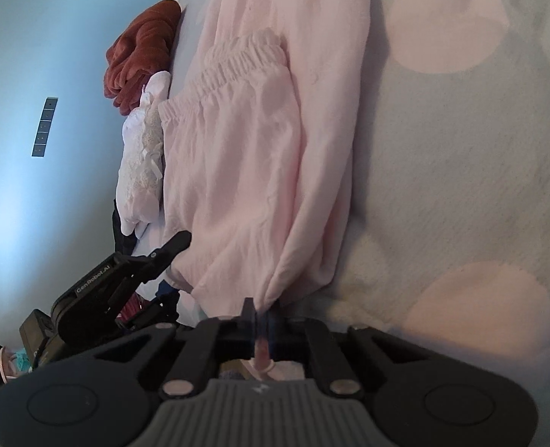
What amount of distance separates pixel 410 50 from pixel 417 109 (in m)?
0.035

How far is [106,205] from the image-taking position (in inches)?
60.68

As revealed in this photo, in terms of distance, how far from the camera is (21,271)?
1.202 meters

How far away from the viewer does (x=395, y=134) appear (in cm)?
12.5

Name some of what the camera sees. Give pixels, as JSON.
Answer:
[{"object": "pink trousers", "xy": [252, 165]}]

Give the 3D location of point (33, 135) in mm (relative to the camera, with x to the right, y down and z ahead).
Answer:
(-1536, -596, 1271)

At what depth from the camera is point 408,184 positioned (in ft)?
0.393

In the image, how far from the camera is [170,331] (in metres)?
0.079

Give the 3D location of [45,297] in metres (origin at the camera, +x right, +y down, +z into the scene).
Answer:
(-1.403, 0.436, 1.275)

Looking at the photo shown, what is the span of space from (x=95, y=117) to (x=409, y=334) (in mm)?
2019

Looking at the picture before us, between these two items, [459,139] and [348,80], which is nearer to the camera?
[459,139]

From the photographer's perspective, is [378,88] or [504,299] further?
[378,88]

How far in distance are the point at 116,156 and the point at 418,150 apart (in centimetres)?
187.1

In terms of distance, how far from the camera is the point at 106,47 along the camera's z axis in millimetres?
1549

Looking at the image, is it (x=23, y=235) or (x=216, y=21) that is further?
(x=23, y=235)

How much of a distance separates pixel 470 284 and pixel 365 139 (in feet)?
0.267

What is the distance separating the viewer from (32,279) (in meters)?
1.239

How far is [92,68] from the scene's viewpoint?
1.492 metres
